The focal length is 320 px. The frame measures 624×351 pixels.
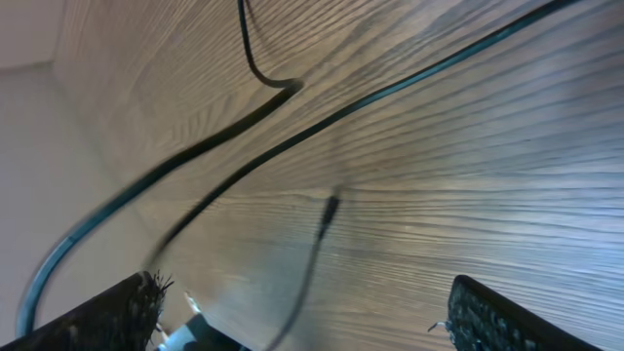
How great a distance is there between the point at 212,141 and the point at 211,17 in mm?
157

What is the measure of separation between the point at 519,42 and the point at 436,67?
4.4 centimetres

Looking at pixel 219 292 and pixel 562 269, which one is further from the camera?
pixel 219 292

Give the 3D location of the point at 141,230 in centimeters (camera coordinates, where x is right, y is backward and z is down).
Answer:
(-46.1, -86.7, 15.6)

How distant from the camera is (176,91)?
411mm

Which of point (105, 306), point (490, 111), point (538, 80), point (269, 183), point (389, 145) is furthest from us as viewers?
point (269, 183)

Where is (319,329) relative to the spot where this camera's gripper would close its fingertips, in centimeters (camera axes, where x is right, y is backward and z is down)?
(1.5, -36.9, 19.3)

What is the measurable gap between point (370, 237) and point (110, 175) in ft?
2.584

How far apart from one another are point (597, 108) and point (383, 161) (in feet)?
0.426

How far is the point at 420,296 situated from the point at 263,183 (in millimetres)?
207

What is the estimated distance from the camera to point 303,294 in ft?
1.457

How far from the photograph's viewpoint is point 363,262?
1.076 ft

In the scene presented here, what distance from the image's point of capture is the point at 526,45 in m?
0.161

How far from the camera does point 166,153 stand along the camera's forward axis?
1.726 feet

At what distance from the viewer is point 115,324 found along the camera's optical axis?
70 millimetres

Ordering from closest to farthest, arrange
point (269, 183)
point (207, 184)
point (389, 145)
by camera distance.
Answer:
1. point (389, 145)
2. point (269, 183)
3. point (207, 184)

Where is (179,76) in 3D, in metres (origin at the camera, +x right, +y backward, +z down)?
(-0.160, -0.389, -0.121)

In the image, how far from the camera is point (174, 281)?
3.062 ft

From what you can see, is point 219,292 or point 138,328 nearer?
point 138,328

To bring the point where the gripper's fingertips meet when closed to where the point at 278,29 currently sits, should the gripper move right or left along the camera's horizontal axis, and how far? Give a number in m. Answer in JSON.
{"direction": "left", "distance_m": 0.025}

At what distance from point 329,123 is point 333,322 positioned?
0.289 meters

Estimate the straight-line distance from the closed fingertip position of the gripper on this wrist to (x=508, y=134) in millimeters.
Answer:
160

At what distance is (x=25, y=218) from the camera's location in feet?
2.362

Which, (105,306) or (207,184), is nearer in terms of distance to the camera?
(105,306)

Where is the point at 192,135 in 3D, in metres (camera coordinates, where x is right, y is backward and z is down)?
(-0.162, -0.438, -0.054)

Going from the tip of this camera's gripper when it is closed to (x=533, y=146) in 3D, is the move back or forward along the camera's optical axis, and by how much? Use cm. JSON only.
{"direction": "forward", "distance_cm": 8.5}

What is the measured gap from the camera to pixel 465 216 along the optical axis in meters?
0.229
